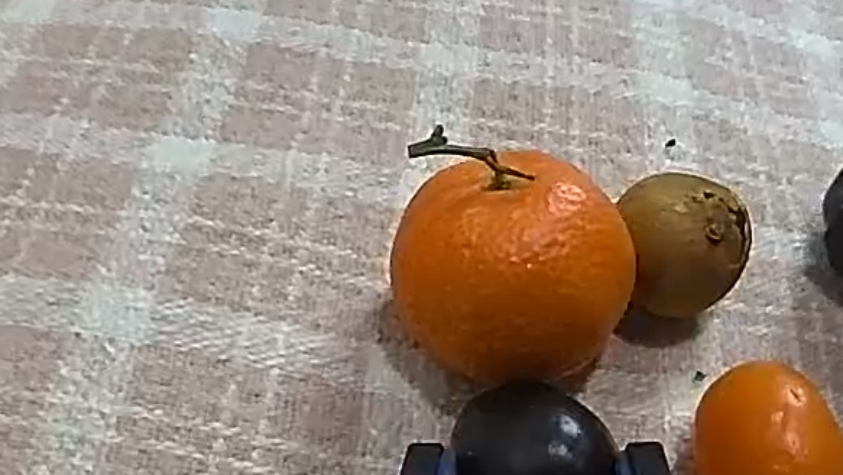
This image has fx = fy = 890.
**From this photo, how wide is the big orange at (516,257) in cm?**
I'd put it at 3.6 cm.

**Guess how far the big orange at (516,257) is from the lens. Answer in cm.**
12.3 cm.

**How far from the big orange at (516,257) is the dark round fruit at (532,454) in cm?**
Straight line: 2.7 cm.

